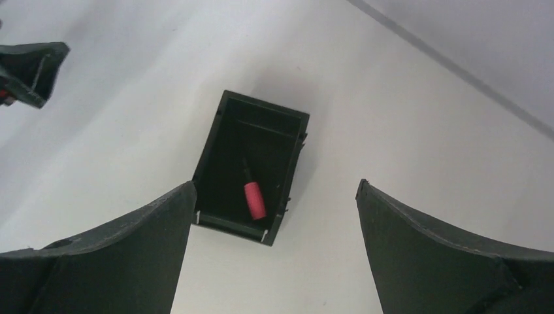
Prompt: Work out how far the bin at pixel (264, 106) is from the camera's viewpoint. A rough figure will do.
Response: The camera is 0.37 m from the bin at pixel (264, 106).

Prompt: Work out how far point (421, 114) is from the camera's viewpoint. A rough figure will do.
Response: The camera is 0.47 m from point (421, 114).

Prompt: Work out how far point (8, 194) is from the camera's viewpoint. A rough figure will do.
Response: The camera is 0.38 m from point (8, 194).

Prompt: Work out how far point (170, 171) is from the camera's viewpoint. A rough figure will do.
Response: The camera is 0.41 m from point (170, 171).

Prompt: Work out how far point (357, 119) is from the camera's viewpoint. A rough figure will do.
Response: The camera is 0.46 m from point (357, 119).

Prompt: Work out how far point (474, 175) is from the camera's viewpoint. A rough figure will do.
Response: The camera is 0.45 m from point (474, 175).

